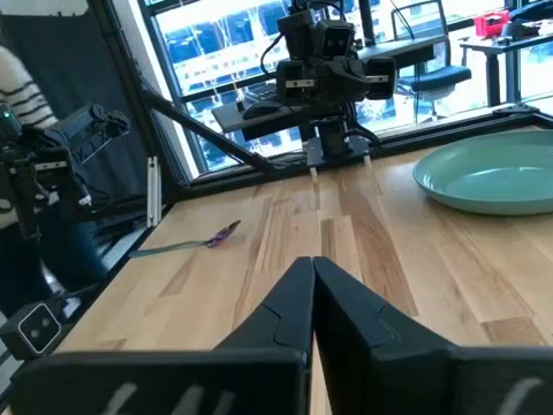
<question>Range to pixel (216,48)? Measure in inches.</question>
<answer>141.5</answer>
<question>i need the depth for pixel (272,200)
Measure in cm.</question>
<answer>69.0</answer>
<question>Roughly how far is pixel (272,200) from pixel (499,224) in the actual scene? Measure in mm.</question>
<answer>372</answer>
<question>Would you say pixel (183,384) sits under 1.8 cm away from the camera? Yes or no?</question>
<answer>no</answer>
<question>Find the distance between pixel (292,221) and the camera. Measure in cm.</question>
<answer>58.7</answer>
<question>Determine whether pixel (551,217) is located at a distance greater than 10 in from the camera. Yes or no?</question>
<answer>yes</answer>
